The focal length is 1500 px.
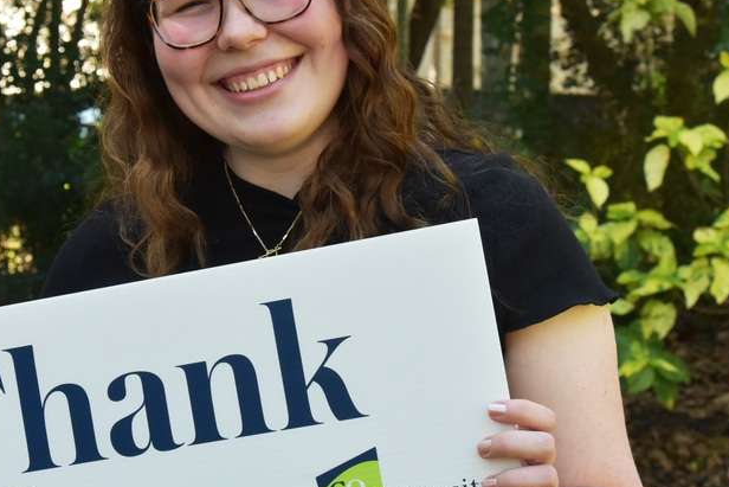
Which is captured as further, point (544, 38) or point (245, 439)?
point (544, 38)

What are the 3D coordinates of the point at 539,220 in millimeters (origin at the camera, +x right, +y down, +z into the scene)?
(202, -26, 1750)

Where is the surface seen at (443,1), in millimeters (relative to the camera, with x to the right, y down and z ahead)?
(717, -2206, 13815)

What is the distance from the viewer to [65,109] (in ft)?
22.1

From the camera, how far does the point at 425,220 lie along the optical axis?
1822 millimetres

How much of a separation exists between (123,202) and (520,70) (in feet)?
16.8

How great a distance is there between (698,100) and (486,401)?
530 centimetres

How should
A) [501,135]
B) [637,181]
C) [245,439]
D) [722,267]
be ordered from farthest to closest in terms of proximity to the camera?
[637,181] → [722,267] → [501,135] → [245,439]

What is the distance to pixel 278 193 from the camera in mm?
1906

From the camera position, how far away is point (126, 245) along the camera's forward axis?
6.36 feet

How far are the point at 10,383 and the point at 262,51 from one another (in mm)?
492

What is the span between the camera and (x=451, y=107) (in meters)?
2.10

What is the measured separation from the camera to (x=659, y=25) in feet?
22.1

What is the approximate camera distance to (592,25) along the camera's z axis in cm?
733

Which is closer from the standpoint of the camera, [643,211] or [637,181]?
[643,211]

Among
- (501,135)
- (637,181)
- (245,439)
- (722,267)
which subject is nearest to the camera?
(245,439)

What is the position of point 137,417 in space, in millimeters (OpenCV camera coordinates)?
(-258, 198, 1692)

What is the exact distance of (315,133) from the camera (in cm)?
190

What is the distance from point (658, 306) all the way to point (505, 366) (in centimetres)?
408

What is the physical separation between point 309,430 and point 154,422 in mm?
178

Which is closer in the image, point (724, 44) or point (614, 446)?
point (614, 446)

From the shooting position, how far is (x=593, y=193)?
18.1ft

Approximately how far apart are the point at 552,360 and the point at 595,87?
562 cm
